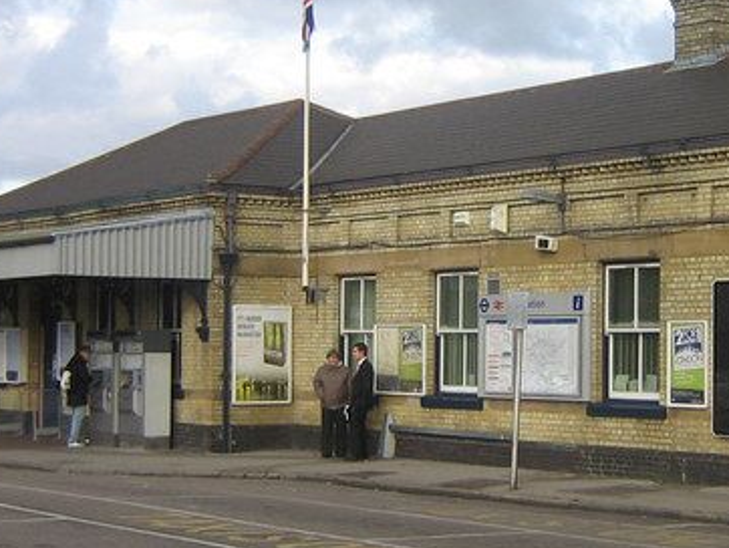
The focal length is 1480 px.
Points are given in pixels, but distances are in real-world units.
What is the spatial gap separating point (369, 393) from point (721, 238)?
277 inches

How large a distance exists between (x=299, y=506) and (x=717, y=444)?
19.6ft

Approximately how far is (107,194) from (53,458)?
7.02 metres

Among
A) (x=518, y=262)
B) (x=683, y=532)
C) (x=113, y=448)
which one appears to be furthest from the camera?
(x=113, y=448)

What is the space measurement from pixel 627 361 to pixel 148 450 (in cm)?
929

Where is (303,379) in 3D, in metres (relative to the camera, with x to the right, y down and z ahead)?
(-1.12, 1.93, 26.95)

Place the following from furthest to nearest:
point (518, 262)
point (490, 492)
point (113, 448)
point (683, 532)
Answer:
point (113, 448), point (518, 262), point (490, 492), point (683, 532)

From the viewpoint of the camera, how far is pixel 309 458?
25.1 metres

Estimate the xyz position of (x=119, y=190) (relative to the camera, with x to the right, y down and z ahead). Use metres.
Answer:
(-4.98, -1.70, 30.14)

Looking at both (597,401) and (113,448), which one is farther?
(113,448)

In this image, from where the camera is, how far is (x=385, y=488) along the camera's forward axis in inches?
803

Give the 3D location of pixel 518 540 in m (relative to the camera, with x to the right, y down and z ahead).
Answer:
(1.53, 2.65, 14.64)

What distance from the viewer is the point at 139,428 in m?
26.8

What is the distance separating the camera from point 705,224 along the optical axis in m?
20.2

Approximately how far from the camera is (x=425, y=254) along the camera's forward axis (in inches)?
966

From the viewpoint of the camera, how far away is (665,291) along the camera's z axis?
816 inches

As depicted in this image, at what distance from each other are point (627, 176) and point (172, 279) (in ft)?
28.6

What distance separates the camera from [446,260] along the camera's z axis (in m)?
24.2

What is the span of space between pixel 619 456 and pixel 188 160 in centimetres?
1240

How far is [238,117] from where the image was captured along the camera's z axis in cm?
3219

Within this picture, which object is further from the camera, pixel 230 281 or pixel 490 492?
pixel 230 281

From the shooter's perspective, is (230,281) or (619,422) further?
(230,281)

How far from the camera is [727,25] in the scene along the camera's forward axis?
24.1 m
